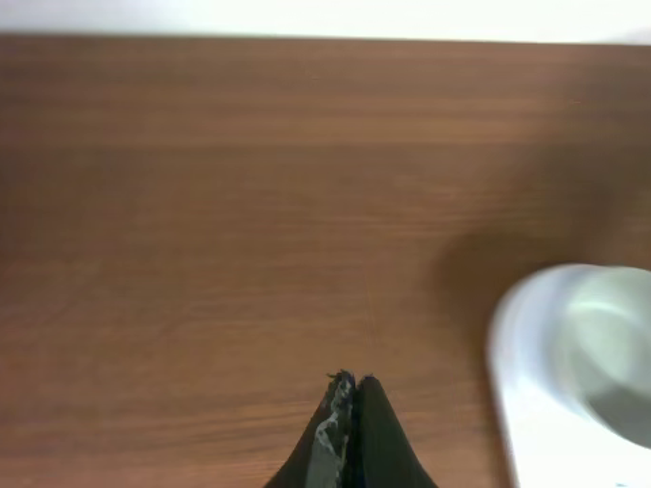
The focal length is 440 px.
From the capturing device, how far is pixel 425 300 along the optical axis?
0.37 meters

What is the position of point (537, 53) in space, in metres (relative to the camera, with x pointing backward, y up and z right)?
(-0.510, 0.231, 0.257)

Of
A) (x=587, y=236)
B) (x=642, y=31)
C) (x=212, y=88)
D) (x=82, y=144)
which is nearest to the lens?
(x=587, y=236)

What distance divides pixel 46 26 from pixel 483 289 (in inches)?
20.95

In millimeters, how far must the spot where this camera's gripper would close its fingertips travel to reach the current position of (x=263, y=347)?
272

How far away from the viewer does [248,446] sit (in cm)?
32.6

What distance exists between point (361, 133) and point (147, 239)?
22.8cm

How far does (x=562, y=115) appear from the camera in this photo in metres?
0.47

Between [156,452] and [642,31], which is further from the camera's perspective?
[642,31]

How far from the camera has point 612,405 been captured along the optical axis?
29.5 cm

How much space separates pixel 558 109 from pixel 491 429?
1.160ft

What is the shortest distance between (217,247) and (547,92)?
1.308 ft

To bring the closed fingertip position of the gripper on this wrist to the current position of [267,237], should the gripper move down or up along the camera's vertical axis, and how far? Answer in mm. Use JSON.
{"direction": "up", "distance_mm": 39}

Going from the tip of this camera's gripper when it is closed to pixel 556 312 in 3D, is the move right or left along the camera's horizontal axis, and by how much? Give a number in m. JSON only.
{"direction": "right", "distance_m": 0.168}

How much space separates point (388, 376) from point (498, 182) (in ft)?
0.72

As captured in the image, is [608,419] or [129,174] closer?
[608,419]

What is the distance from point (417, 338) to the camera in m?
0.36

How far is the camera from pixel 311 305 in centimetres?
37.1

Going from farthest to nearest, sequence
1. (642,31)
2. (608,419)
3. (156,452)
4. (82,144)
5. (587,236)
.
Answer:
(642,31), (82,144), (587,236), (156,452), (608,419)

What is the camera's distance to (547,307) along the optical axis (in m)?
0.32

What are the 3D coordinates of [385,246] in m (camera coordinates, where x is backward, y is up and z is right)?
(-0.395, -0.002, 0.055)

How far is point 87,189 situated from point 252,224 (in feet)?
0.51

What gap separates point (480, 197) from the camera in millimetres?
417

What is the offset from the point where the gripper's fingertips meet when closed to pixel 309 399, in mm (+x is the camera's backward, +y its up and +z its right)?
(-244, -85, -19)

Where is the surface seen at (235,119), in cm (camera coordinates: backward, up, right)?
(-45.9, 12.7, -9.1)

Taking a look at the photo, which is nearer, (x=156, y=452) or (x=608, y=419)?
(x=608, y=419)

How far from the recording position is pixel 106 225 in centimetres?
40.4
